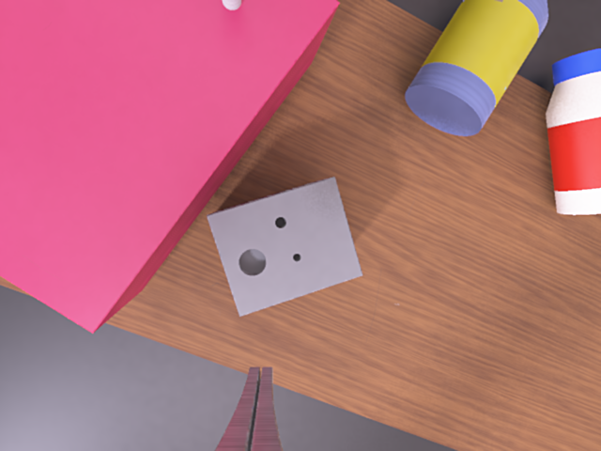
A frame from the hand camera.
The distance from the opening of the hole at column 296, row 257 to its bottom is 6 millimetres.
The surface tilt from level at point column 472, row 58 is 20°.
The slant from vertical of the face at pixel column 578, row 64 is 41°.
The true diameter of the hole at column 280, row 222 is 6 millimetres.
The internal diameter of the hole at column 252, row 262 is 14 millimetres.
